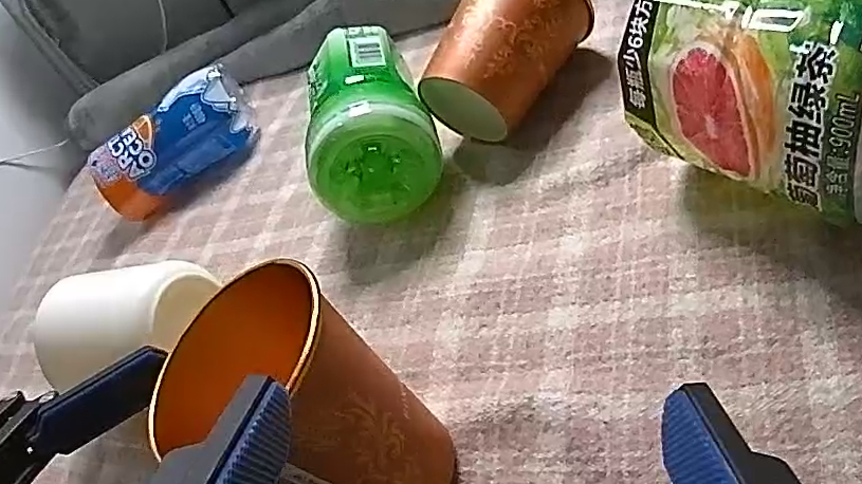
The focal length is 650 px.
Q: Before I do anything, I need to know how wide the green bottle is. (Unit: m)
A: 0.058
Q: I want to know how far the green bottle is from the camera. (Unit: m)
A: 0.293
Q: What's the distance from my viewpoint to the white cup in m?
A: 0.257
